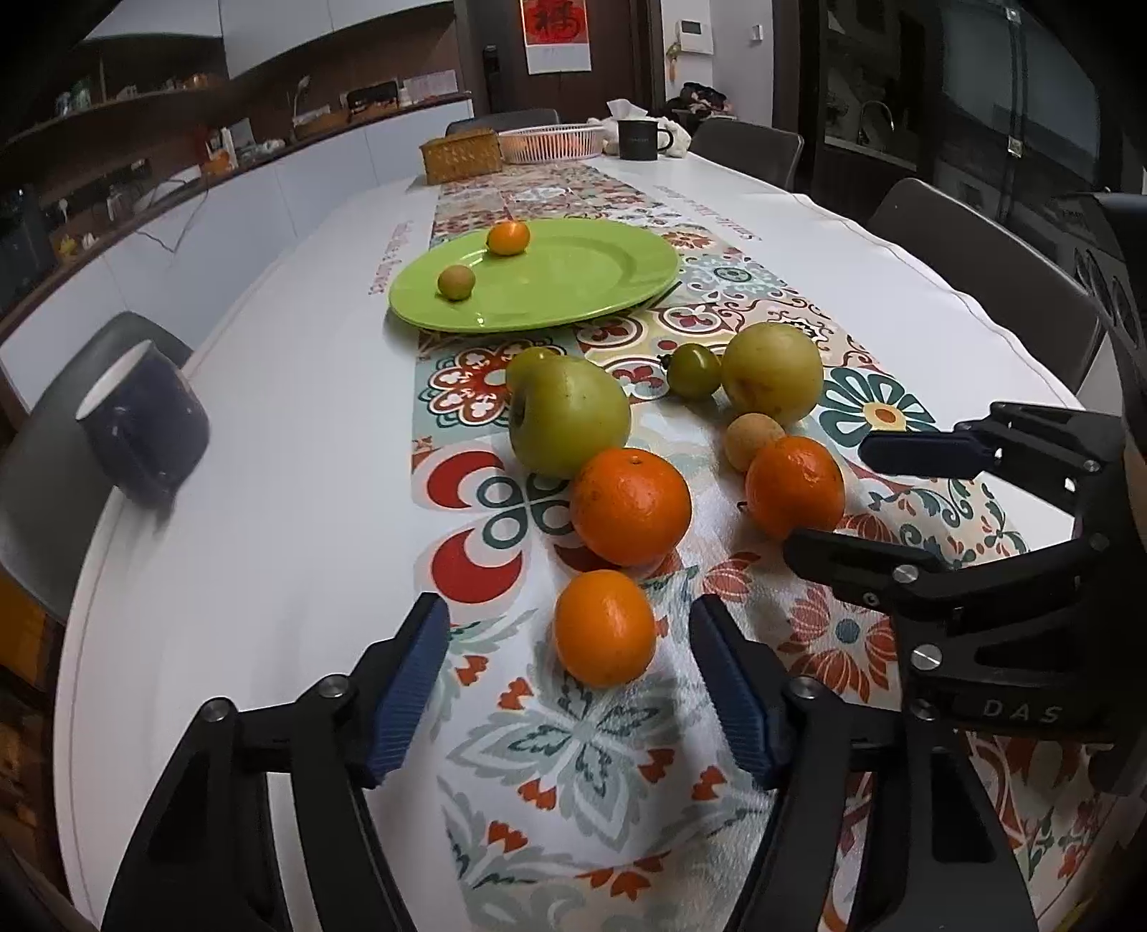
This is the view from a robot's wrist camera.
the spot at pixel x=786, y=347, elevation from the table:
4.3 centimetres.
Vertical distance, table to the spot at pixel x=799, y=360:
3.9 centimetres.
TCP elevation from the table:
1.7 centimetres.
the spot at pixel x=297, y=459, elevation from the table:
0.0 centimetres.
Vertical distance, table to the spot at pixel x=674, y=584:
0.0 centimetres.
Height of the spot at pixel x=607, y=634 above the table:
2.6 centimetres.
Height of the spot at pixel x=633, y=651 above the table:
2.2 centimetres.
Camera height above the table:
13.9 centimetres.
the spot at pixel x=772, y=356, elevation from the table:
4.0 centimetres.
